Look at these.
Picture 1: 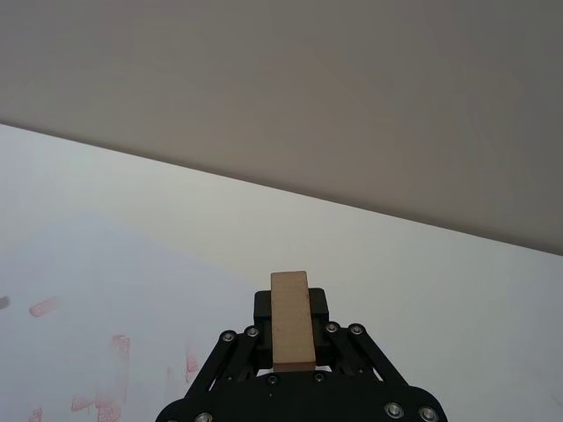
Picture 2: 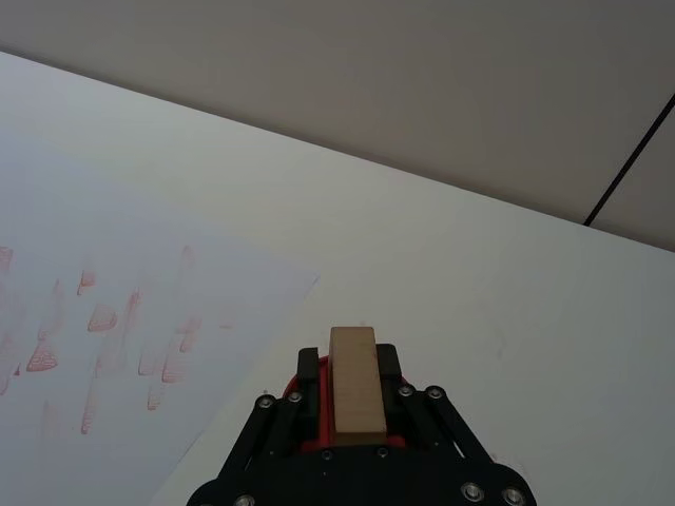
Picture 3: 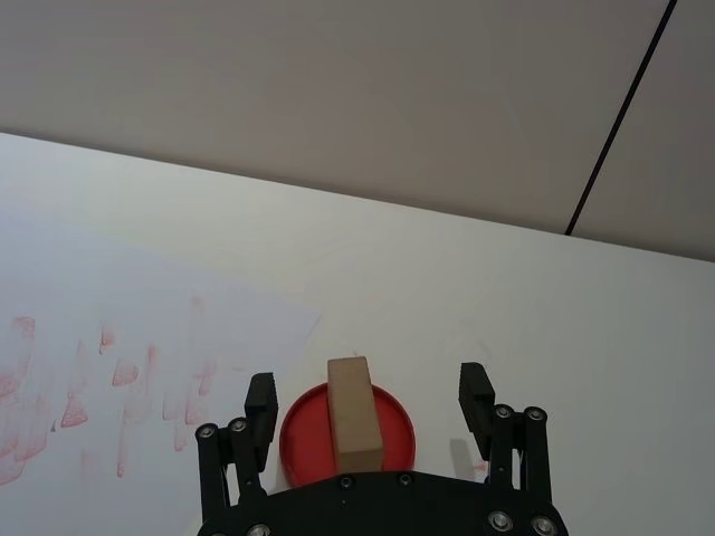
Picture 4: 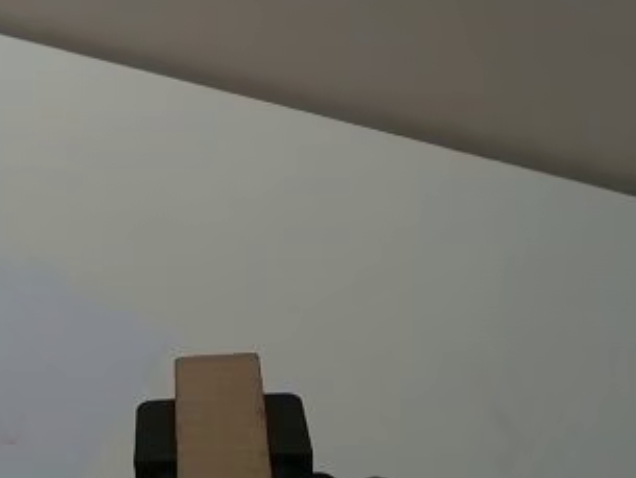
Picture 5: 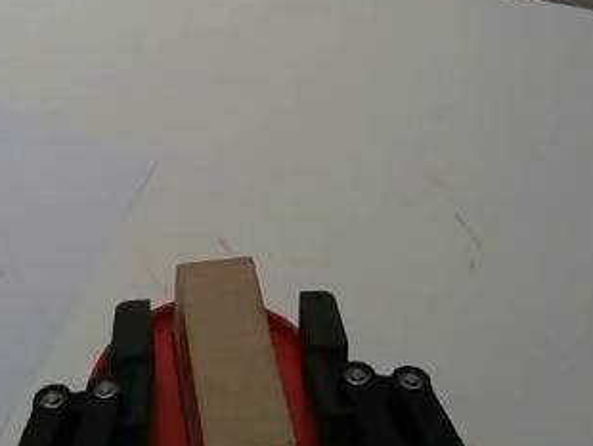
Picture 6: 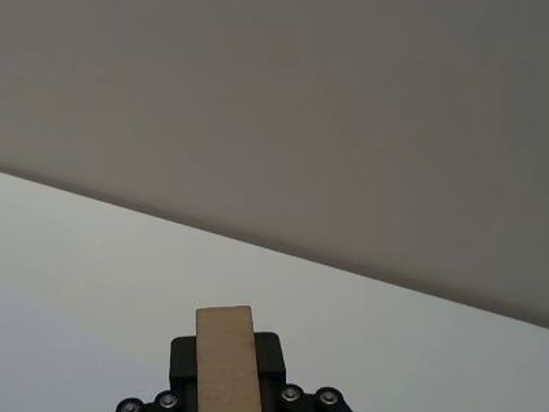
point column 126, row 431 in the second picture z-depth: 0.199 meters
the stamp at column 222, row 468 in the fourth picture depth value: 0.144 meters
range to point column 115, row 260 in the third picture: 0.325 meters
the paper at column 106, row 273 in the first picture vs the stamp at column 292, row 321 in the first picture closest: the stamp
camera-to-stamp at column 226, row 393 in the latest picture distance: 0.140 meters
